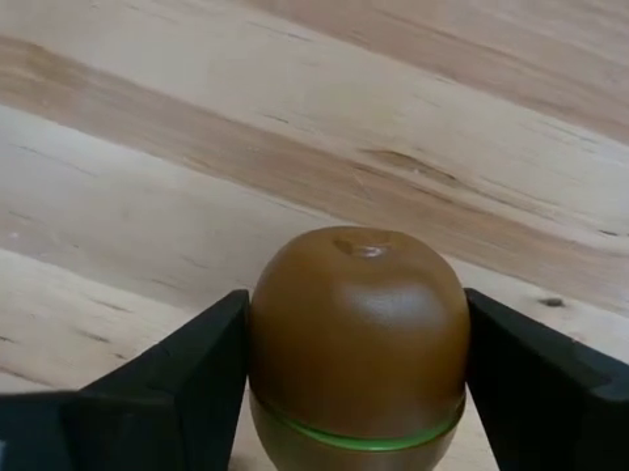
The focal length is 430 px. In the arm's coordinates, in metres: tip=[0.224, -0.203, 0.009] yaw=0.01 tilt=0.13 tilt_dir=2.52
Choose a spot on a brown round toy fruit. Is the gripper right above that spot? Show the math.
Brown round toy fruit: pixel (359, 315)
Spot straight below the gripper: (358, 308)
Gap right in the image ≈ 0.000 m
Gap up in the image ≈ 0.012 m
Image right, in the arm's axes = (cos(yaw), sin(yaw)) = (cos(0.01), sin(0.01)) = (1.000, 0.010)
Image up, in the arm's axes = (-sin(yaw), cos(yaw)) = (-0.010, 1.000)
Move = gap right × image right + gap up × image up = 0.000 × (1.000, 0.010) + 0.012 × (-0.010, 1.000) = (0.000, 0.012) m
Goal = tip + move = (0.224, -0.203) + (0.000, 0.012) = (0.224, -0.191) m
Distance to move = √(0.000² + 0.012²) = 0.012 m
Lined up (within 0.02 m)? 0.012 < 0.02, so yes
